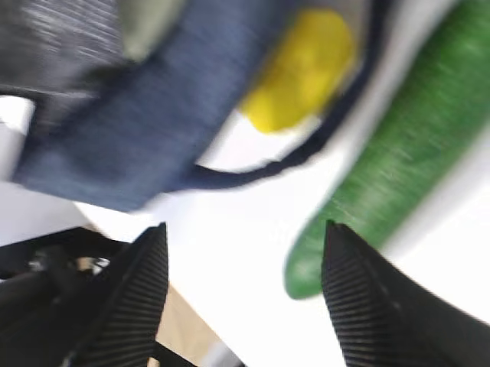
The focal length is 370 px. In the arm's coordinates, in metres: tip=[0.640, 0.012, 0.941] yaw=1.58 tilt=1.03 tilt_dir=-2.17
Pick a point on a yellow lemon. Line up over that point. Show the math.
Yellow lemon: at (302, 76)
Where the gripper would land: (443, 229)
Offset right in the image ≈ -0.019 m
Offset up in the image ≈ 0.072 m
Image right, in the arm's axes = (cos(yaw), sin(yaw)) = (cos(1.58), sin(1.58)) = (-0.009, 1.000)
Image up, in the arm's axes = (-sin(yaw), cos(yaw)) = (-1.000, -0.009)
Move = offset right × image right + offset up × image up = -0.019 × (-0.009, 1.000) + 0.072 × (-1.000, -0.009) = (-0.072, -0.020) m
New position = tip + move = (0.640, 0.012) + (-0.072, -0.020) = (0.568, -0.008) m
Distance to move = √((-0.072)² + (-0.020)²) = 0.075 m
Already lined up (within 0.02 m)? 0.075 ≥ 0.02, so no
